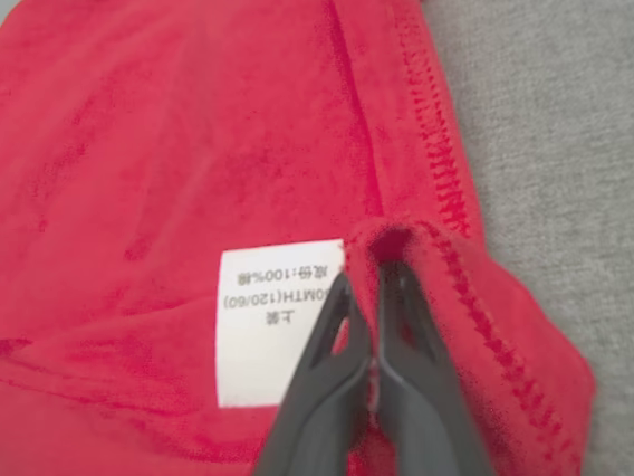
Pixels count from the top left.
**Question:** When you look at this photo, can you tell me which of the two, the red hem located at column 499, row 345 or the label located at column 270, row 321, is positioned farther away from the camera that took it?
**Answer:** label

